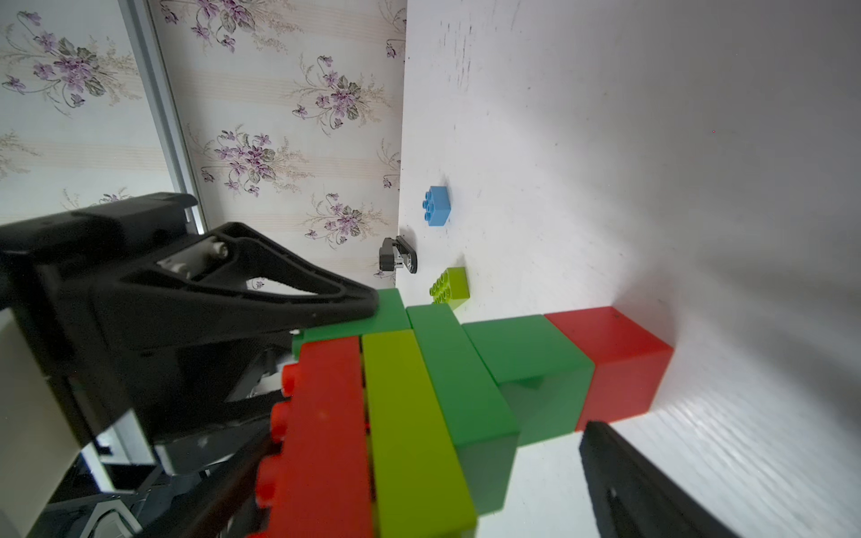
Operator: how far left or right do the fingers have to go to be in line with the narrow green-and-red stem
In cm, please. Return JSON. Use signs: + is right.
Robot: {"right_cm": 5.9}
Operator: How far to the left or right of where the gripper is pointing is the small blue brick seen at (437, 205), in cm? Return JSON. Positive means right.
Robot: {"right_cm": 0.2}
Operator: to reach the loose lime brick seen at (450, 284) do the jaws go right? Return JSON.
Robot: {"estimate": true}
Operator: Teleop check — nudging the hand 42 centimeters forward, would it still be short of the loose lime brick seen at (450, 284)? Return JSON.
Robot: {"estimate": false}
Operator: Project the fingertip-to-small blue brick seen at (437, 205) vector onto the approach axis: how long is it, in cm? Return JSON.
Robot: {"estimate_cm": 26.1}
